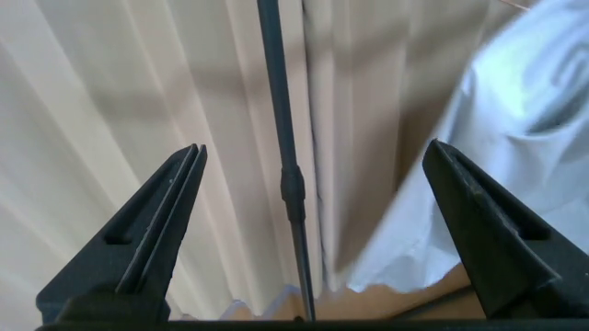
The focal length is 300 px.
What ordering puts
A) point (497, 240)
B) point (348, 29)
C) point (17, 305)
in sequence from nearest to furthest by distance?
point (497, 240)
point (348, 29)
point (17, 305)

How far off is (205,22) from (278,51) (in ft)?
0.655

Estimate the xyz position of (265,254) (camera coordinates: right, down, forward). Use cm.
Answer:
(-7.6, 27.4, 92.9)

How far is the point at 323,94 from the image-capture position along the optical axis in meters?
0.635

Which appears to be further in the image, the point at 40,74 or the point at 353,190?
the point at 353,190

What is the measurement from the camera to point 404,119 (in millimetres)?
745

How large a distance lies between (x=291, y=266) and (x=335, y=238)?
19.8cm

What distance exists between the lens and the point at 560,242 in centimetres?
11.4

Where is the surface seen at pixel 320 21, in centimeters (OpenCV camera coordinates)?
(5.7, -26.9, 54.6)

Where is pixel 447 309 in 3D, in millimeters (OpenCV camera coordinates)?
(569, 515, 1053)

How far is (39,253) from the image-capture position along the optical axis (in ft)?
2.184

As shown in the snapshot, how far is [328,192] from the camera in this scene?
80.8 cm

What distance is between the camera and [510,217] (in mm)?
130

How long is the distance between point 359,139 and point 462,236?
595mm

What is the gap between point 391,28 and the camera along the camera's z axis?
58.4 cm

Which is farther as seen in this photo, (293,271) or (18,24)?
(293,271)

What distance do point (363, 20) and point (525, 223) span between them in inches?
20.79

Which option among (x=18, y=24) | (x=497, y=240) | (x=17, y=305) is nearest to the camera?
(x=497, y=240)

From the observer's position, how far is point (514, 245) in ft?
0.381

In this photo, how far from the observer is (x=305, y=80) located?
61.7 cm

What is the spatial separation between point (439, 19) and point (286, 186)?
47.7 centimetres

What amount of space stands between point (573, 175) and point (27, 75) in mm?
839

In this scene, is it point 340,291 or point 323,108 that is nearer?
point 323,108
